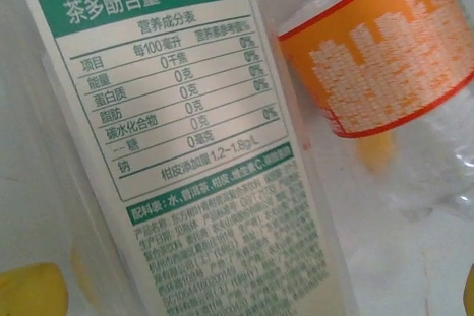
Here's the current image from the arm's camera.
**To slide the orange-labelled bottle at (390, 43) until it touches the green-labelled bottle at (185, 195), which way, right or left, must the orange-labelled bottle at (390, 43) be pushed as seen in the image?**
left

**Viewing this image upside down (turned, not mirrored), which side of the orange-labelled bottle at (390, 43) is the green-labelled bottle at (185, 195) on, left or right?**
right

